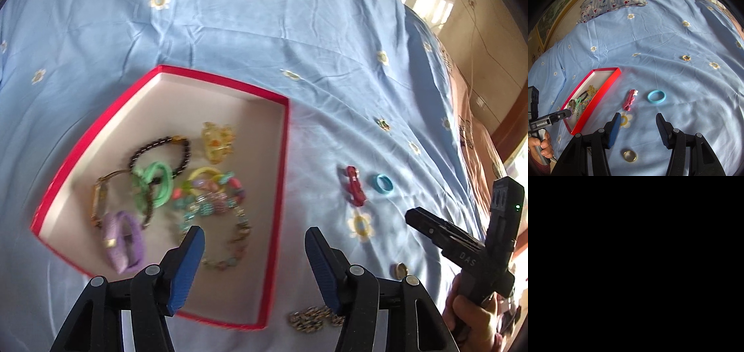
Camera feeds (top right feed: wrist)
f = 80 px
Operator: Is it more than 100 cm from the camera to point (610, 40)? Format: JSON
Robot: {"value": false}
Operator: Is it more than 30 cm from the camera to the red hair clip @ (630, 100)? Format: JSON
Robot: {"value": false}
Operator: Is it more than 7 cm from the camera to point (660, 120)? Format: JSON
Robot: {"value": true}
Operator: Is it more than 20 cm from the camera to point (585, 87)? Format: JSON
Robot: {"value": true}
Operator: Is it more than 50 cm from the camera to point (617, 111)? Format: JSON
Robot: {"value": false}
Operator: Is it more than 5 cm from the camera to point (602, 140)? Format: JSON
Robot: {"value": true}
